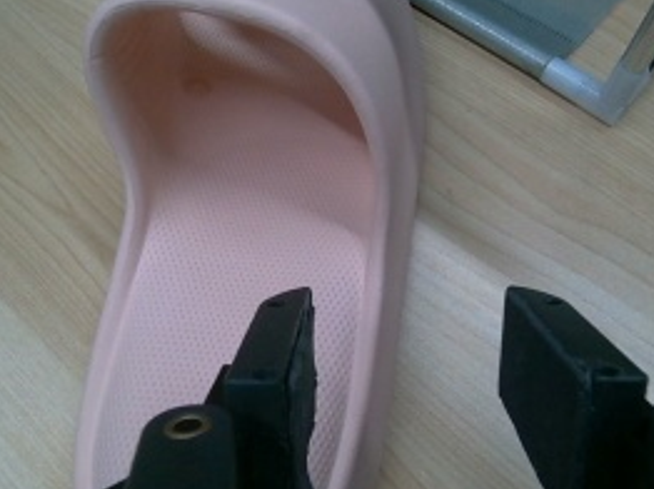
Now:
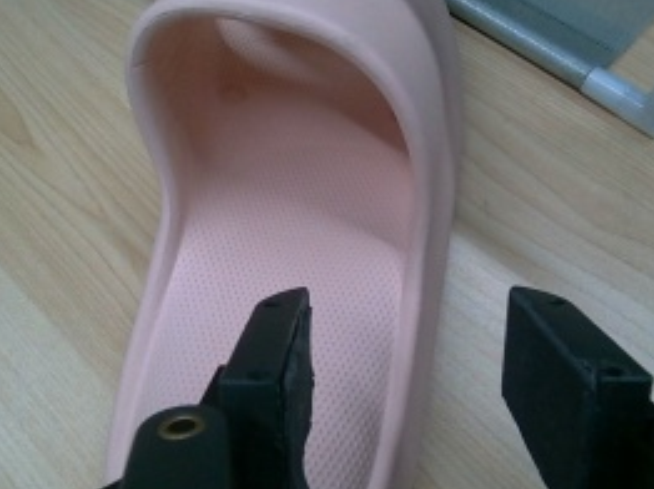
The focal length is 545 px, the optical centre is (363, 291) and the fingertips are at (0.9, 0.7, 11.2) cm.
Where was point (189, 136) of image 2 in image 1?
[152, 129]
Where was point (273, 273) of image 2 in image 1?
[238, 262]
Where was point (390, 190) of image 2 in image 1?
[352, 180]
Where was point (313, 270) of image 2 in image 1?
[277, 259]
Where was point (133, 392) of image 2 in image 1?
[100, 385]
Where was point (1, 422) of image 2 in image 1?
out of view
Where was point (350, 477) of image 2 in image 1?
[316, 458]
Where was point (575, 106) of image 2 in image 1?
[535, 95]
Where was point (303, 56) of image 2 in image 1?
[263, 48]
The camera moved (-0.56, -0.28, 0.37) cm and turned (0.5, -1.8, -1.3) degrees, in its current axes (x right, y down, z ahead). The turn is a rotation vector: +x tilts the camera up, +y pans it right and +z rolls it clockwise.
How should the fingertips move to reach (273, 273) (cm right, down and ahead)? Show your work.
Same point in image 1: (238, 262)
Lens distortion: small
With the camera's turn undone = (238, 262) rotated by (-0.5, 1.8, 1.3) degrees = (257, 264)
Parallax in x = 257 − 273 = -16 px
Pixels from centre = 257 − 363 = -106 px
Depth = (focal length × move right − pixels from centre × move ahead) ÷ parallax = (545 × (-0.56) − (-106) × 0.37) ÷ (-16) = (-305.2 − (-39.22)) ÷ (-16) = -265.98 ÷ (-16) = 16.6 cm
Right of the camera = (x − centre x) × depth ÷ focal length = (273 − 363) × 16.6 ÷ 545 = -2.7 cm
Down from the camera = (y − centre y) × depth ÷ focal length = (273 − 291) × 16.6 ÷ 545 = -0.5 cm
From the fingertips = (right, down, depth) − fingertips = (-2.7, -0.5, 16.6) − (0.9, 0.7, 11.2) = (-3.6, -1.2, 5.4) cm
Between the fingers? no
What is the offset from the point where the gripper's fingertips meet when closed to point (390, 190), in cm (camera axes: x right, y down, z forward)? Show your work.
Same point in image 1: (352, 180)
Lens distortion: small
With the camera's turn undone = (352, 180) rotated by (-0.5, 1.8, 1.3) degrees = (372, 185)
Parallax in x = 372 − 390 = -18 px
Pixels from centre = 372 − 363 = 9 px
Depth = (focal length × move right − pixels from centre × move ahead) ÷ parallax = (545 × (-0.56) − 9 × 0.37) ÷ (-18) = (-305.2 − 3.33) ÷ (-18) = -308.53 ÷ (-18) = 17.1 cm
Right of the camera = (x − centre x) × depth ÷ focal length = (390 − 363) × 17.1 ÷ 545 = 0.8 cm
Down from the camera = (y − centre y) × depth ÷ focal length = (190 − 291) × 17.1 ÷ 545 = -3.2 cm
From the fingertips = (right, down, depth) − fingertips = (0.8, -3.2, 17.1) − (0.9, 0.7, 11.2) = (-0.1, -3.9, 5.9) cm
Between the fingers? no
